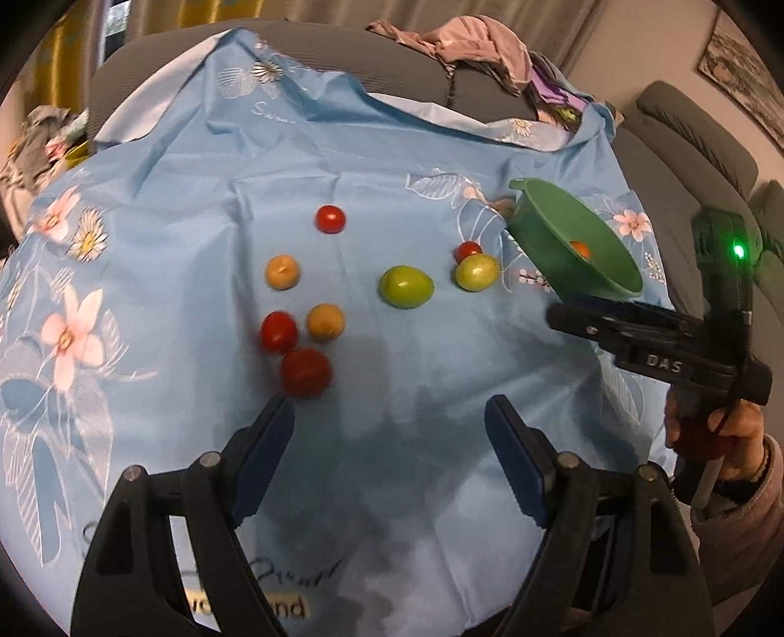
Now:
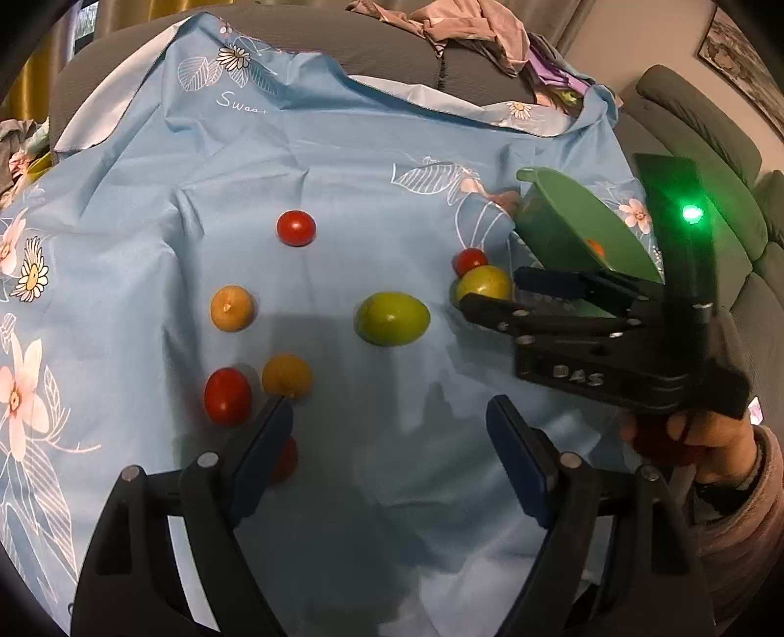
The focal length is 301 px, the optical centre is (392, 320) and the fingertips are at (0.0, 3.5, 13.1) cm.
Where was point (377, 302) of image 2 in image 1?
[393, 273]
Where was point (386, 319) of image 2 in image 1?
[399, 285]
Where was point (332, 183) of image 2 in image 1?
[359, 186]
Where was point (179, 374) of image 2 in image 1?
[242, 314]
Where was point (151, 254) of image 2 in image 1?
[217, 227]
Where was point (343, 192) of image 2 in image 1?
[368, 194]
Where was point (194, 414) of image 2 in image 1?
[251, 343]
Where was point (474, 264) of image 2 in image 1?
[471, 253]
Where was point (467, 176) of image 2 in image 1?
[469, 185]
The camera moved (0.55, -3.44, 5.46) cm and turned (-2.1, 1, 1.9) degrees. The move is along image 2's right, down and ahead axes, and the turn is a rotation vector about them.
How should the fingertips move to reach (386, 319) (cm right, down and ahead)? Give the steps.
Same point in image 1: (399, 285)
Lens distortion: small
Without the rotation = (399, 285) rotated by (2.1, -1, -1.9) degrees = (392, 274)
Disparity in y = 274 - 319 = -45 px
Pixels from centre = 274 - 320 = -46 px
Depth = (focal length * move down - pixels from centre * move ahead) / disparity = (301 * (-3.44) - (-46) * 5.46) / (-45) = (-1035.44 - (-251.16)) / (-45) = -784.28 / (-45) = 17.4 cm
Right of the camera = (x - centre x) * depth / focal length = (386 - 392) * 17.4 / 301 = -0.3 cm
Down from the camera = (y - centre y) * depth / focal length = (319 - 320) * 17.4 / 301 = -0.1 cm
Offset = (right, down, depth) - fingertips = (-0.3, -0.1, 17.4) - (0.0, 3.5, 13.1) = (-0.3, -3.6, 4.3) cm
Would the fingertips close on that exact spot? no
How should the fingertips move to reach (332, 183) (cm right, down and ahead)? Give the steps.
Same point in image 1: (359, 186)
Lens distortion: too large to triangulate
Estimated depth: about 23.5 cm
Right of the camera: about -5.2 cm
Down from the camera: about -11.7 cm
Offset = (right, down, depth) - fingertips = (-5.2, -11.7, 23.5) - (0.0, 3.5, 13.1) = (-5.2, -15.2, 10.4) cm
Would the fingertips close on that exact spot? no
